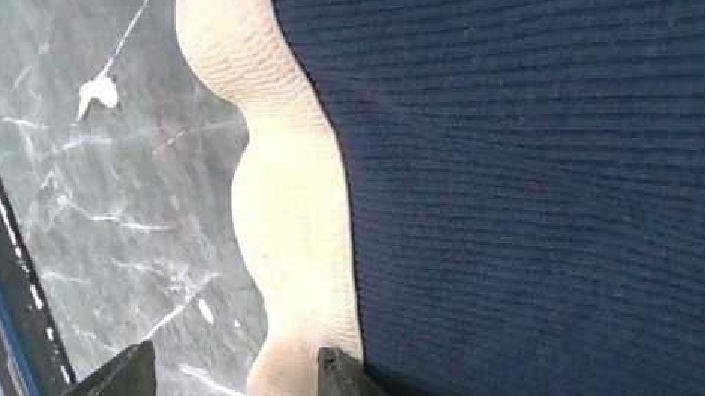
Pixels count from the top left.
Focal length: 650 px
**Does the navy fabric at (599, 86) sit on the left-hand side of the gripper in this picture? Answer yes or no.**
No.

